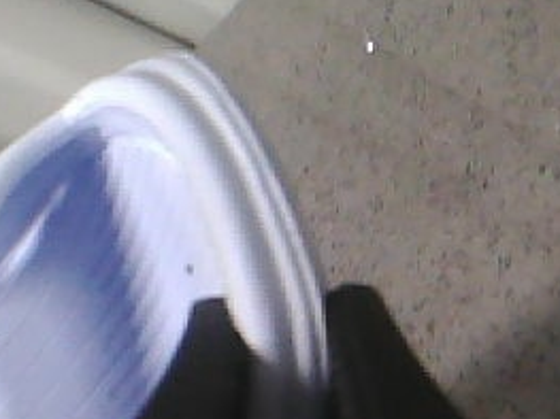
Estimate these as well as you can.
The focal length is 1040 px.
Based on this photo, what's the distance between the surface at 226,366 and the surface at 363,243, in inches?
Approximately 13.7 in.

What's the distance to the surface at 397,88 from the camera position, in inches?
Approximately 18.3 in.

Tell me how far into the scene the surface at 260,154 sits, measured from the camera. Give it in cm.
Approximately 12.4 cm.

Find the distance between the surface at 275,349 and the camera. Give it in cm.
Approximately 10.0 cm.

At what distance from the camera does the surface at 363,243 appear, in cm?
Approximately 44.2 cm.

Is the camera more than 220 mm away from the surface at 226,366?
No.

